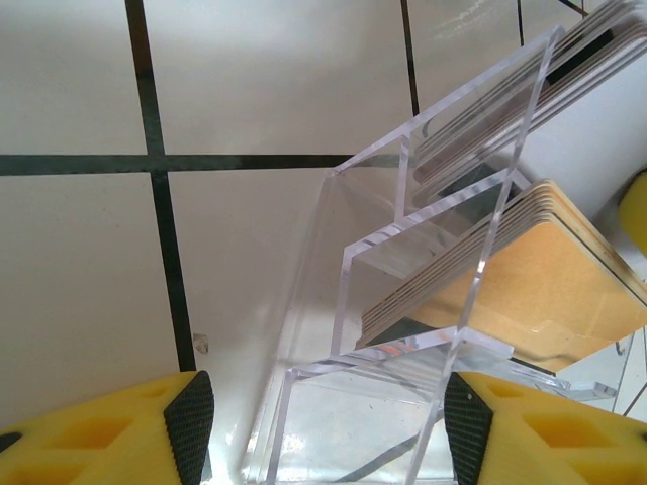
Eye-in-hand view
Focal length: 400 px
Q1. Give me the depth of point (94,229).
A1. 8.4 centimeters

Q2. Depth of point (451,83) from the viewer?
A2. 16.9 centimeters

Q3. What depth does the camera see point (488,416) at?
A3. 7.0 centimeters

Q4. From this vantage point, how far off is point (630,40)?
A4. 7.4 centimeters

